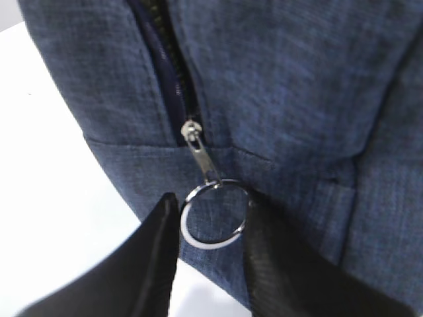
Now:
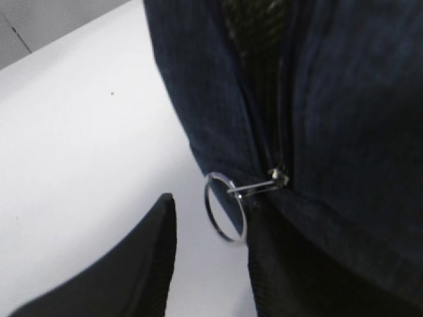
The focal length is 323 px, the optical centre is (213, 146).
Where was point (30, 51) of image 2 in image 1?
out of view
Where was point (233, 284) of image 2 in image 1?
hidden
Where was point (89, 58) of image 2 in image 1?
[7, 67]
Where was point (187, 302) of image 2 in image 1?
hidden
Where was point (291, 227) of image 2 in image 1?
on the gripper
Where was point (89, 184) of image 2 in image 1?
[4, 191]
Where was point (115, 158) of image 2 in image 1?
[34, 163]
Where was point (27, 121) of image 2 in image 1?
out of view
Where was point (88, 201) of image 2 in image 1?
[3, 208]
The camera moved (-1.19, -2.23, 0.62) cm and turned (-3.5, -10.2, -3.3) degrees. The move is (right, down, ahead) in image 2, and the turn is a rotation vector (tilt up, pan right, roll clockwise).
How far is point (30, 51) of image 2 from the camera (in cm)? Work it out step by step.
Match in image 1: out of view, so can't triangulate
Estimated depth ≈ 62.4 cm
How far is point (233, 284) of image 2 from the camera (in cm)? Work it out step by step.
Match in image 1: hidden, so can't triangulate
Estimated depth ≈ 17.9 cm
